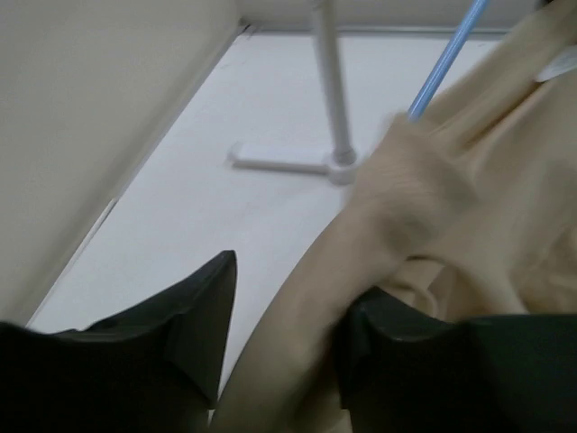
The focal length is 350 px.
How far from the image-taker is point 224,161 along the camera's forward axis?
0.583 meters

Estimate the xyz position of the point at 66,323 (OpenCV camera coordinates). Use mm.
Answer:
(-317, 143, 492)

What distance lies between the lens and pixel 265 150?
1.806ft

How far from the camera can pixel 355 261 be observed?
0.356 ft

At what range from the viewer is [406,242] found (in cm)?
12.1

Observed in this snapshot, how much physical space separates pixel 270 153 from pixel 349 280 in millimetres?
459

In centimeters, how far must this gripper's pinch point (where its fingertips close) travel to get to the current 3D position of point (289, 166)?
39.5

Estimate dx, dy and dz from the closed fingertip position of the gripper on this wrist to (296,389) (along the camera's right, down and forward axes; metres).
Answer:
(0.007, 0.032, -0.049)

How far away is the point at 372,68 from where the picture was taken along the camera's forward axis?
0.622 meters

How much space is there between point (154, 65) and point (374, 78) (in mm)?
397

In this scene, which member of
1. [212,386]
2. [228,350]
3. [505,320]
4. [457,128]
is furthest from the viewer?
[228,350]

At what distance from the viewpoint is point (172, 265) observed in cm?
50.0

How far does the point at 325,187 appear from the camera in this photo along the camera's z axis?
1.676 ft

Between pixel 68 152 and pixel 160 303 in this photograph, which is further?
pixel 68 152

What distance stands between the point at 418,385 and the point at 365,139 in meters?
0.520

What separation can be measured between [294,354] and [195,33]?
30.21 inches

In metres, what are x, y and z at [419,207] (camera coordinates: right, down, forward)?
(0.044, -0.005, 0.120)

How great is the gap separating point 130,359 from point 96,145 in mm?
611

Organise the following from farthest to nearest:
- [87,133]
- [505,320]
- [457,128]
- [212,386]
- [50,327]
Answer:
[87,133], [50,327], [457,128], [212,386], [505,320]

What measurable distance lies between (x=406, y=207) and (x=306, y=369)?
0.061m

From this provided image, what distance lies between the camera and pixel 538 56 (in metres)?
0.169

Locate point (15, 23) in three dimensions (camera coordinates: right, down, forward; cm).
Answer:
(-33.8, -24.4, 43.0)

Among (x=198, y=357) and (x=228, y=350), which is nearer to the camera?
(x=198, y=357)

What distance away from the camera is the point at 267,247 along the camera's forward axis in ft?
1.578

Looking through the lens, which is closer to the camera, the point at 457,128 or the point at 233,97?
the point at 457,128

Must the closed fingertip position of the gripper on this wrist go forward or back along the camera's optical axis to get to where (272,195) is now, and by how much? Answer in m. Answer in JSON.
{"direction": "forward", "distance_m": 0.375}

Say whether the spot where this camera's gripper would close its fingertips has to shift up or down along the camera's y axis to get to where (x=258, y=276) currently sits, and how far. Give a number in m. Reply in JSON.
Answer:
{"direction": "down", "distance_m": 0.055}
